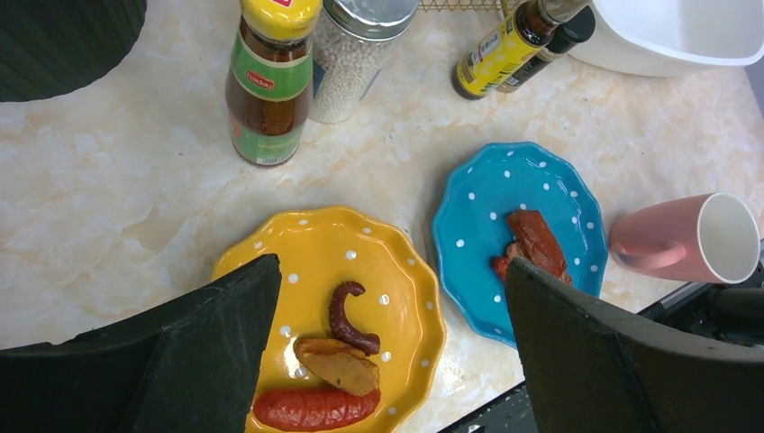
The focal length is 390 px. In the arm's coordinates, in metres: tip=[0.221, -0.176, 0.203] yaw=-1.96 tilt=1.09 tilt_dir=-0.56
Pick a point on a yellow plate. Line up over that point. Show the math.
Yellow plate: pixel (297, 234)
Going straight down, the gripper lands at: (318, 279)
Gap right in the image: about -0.018 m
Gap up in the image: about 0.036 m
Image right, in the arm's axes = (cos(yaw), sin(yaw)) = (cos(-1.96), sin(-1.96)) = (-0.379, -0.925)
Image up, in the arm's axes = (-sin(yaw), cos(yaw)) = (0.925, -0.379)
Move = gap right * image right + gap up * image up = -0.018 * (-0.379, -0.925) + 0.036 * (0.925, -0.379) = (0.040, 0.003) m
New position = tip + move = (0.221, -0.176) + (0.040, 0.003) = (0.261, -0.173) m
Distance to move = sqrt(0.040^2 + 0.003^2) = 0.040 m
Lined up before the move (within 0.02 m)? 0.040 >= 0.02, so no
